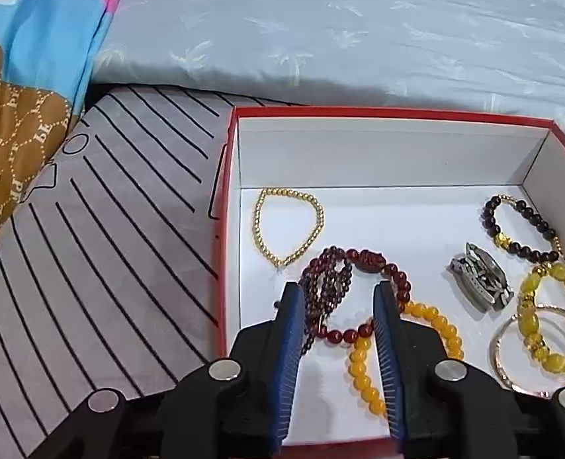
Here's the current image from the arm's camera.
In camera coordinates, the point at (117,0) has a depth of 40.5 centimetres.
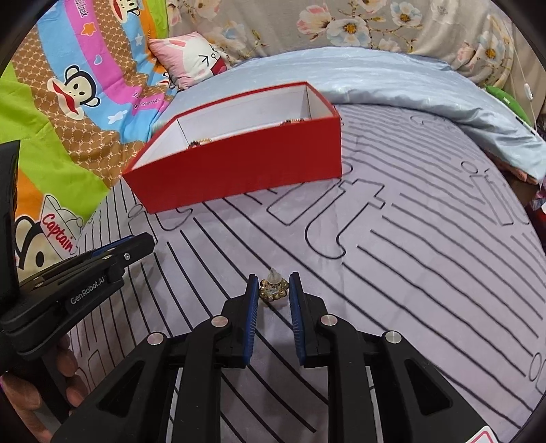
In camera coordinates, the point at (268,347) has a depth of 11.8 centimetres.
